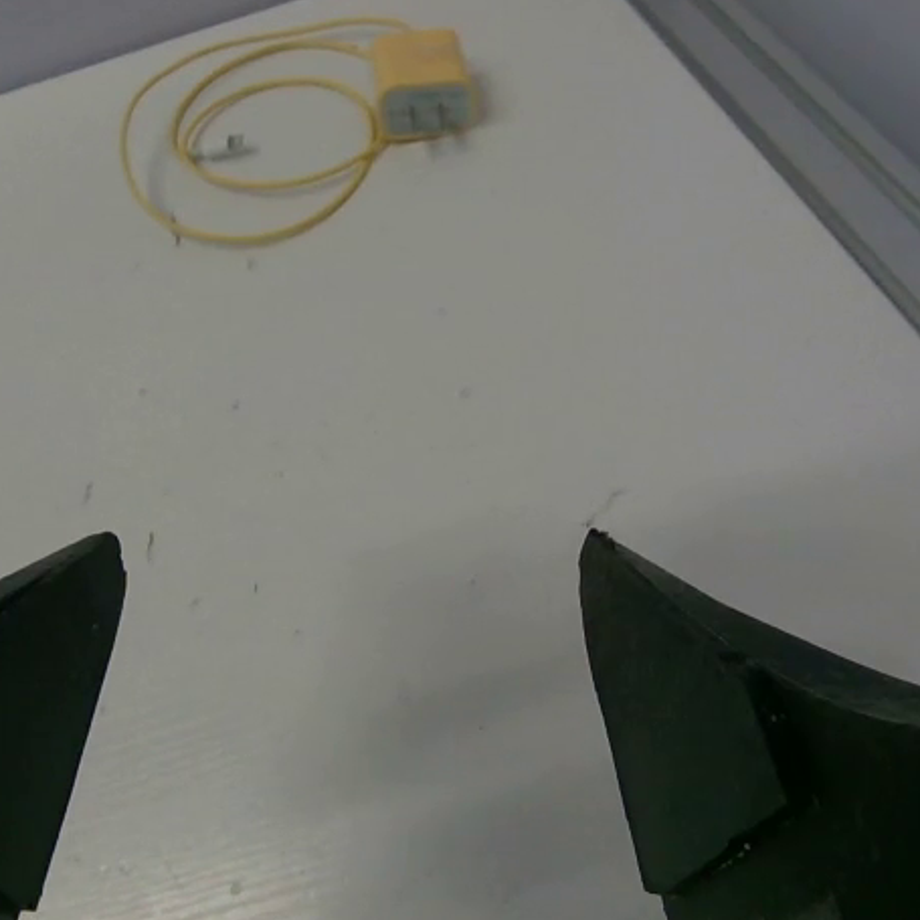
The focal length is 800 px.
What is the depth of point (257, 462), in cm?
28.1
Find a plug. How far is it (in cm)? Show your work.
Position in the image: (423, 85)
Edges: (418, 31), (430, 138)
Size in pixels = √((430 - 418)² + (138 - 31)²) = 108 px
True size ≈ 4.8 cm
Depth = focal length × true size / size in pixels = 800 × 4.8 / 108 = 35.6 cm
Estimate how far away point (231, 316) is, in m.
0.322
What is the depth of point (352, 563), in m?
0.253
